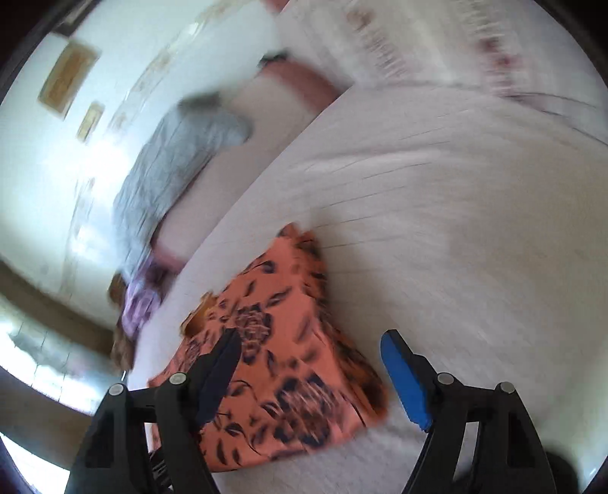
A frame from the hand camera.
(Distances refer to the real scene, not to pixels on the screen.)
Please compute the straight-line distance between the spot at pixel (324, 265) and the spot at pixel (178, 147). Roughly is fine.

About 20 inches apart.

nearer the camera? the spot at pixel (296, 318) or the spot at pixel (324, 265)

The spot at pixel (296, 318) is nearer.

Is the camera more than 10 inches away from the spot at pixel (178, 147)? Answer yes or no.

yes

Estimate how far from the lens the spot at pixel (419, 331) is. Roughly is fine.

I'd say 6 inches.

